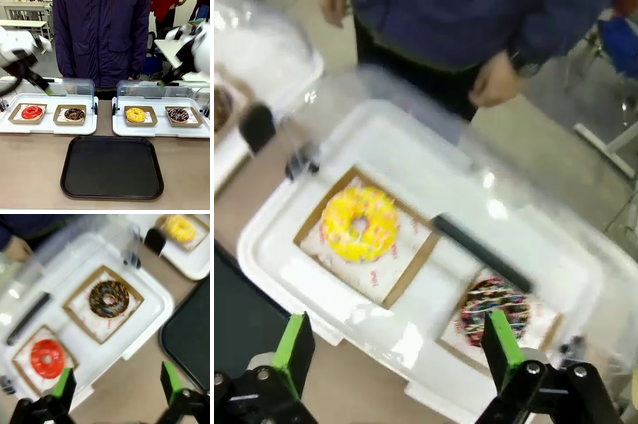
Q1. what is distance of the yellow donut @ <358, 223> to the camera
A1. 15.5 inches

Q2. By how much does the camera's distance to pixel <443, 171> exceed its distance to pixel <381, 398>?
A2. 3.5 inches

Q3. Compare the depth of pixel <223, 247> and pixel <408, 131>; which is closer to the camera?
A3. pixel <223, 247>

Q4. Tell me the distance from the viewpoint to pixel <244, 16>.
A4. 17.2 inches

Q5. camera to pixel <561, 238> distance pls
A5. 17.8 inches

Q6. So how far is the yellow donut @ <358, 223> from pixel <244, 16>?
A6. 17.6 inches

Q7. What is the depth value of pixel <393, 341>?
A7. 14.9 inches

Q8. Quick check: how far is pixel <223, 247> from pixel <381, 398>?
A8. 11.4 inches

